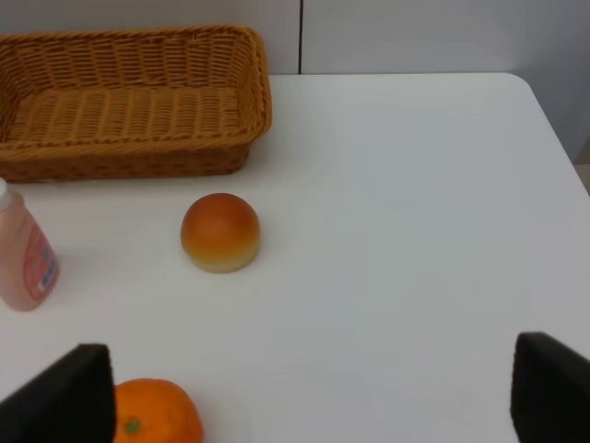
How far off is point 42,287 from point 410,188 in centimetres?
33.2

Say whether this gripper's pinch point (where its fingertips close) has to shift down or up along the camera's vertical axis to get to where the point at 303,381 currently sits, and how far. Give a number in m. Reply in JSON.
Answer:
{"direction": "down", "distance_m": 0.080}

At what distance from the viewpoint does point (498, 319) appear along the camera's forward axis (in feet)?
1.411

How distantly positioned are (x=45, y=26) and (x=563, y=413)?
0.651m

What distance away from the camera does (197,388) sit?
394mm

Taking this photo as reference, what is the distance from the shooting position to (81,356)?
0.355 ft

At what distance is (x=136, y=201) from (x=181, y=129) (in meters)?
0.106

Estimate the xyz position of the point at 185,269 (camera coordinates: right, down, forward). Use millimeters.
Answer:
(-90, 37, 465)

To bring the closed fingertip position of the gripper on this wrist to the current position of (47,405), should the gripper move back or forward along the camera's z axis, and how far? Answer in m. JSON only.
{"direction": "back", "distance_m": 0.028}

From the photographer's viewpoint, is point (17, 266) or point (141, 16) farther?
point (141, 16)

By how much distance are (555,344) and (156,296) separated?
37.7 centimetres

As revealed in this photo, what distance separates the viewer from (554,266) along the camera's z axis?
46.5 cm

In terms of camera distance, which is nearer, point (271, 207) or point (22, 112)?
point (271, 207)

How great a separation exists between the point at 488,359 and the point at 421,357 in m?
0.048

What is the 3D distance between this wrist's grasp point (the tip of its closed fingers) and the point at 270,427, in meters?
0.276

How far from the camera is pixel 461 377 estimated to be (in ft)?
1.303

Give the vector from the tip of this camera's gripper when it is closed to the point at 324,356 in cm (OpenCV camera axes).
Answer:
(1.8, 6.6, 28.9)

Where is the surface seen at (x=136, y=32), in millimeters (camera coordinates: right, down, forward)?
(-166, -204, 592)

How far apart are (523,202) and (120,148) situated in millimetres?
363

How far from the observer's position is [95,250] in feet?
1.576

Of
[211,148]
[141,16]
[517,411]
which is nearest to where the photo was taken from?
[517,411]

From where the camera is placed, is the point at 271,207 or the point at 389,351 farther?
the point at 271,207

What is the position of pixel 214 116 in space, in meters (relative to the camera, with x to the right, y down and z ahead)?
(-0.085, -0.117, 0.600)

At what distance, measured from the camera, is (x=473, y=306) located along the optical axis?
0.438 metres

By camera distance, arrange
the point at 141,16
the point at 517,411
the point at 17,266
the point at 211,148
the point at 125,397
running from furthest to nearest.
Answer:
the point at 141,16 → the point at 211,148 → the point at 17,266 → the point at 125,397 → the point at 517,411

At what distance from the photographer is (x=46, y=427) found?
9.1 cm

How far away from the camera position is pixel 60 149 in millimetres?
470
